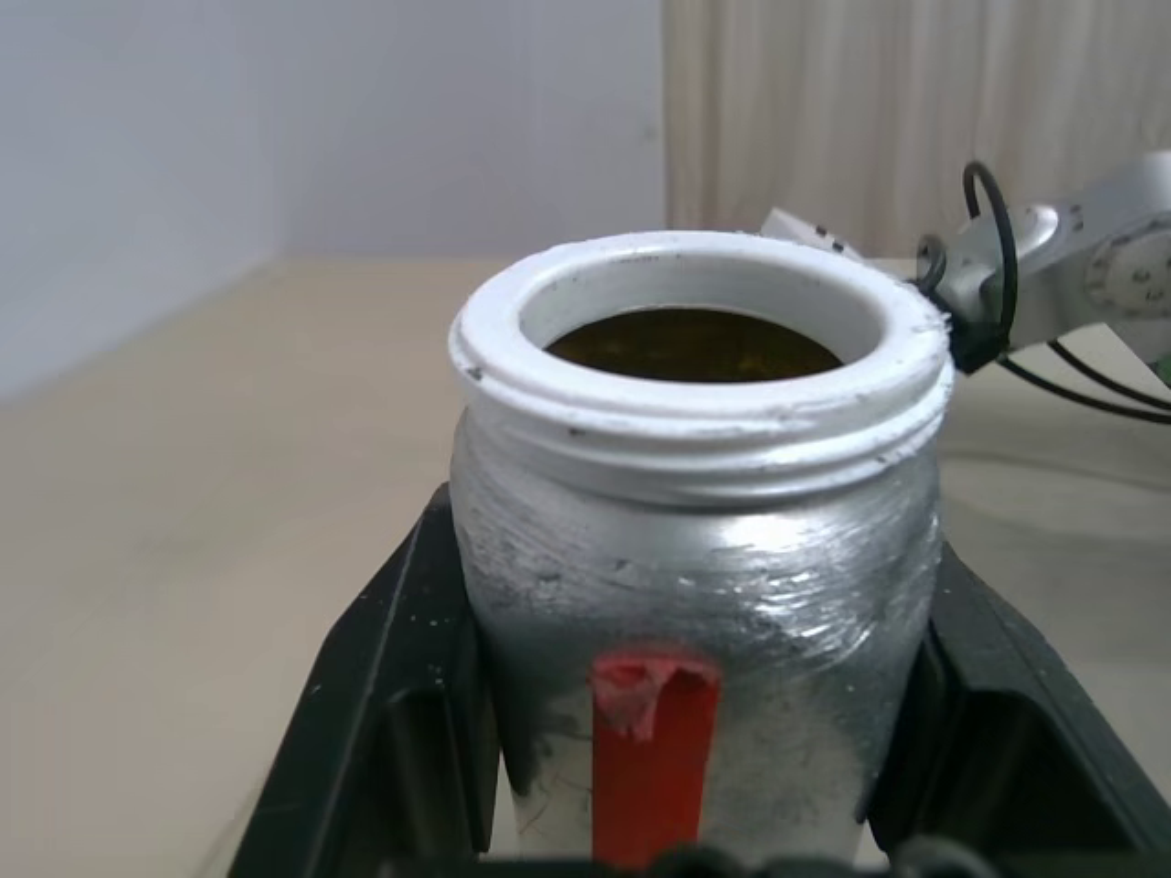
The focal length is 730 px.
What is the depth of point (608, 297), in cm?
7.1
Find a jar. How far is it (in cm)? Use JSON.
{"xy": [741, 522], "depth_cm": 5.3}
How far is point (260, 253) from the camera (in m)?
0.815
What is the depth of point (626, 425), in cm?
5.1
